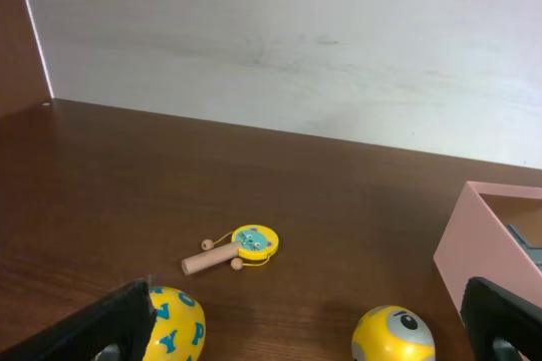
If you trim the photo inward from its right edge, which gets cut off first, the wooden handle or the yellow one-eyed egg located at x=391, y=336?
the yellow one-eyed egg
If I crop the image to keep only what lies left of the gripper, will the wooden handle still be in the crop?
yes
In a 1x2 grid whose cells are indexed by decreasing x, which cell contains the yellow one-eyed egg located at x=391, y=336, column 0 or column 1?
column 0
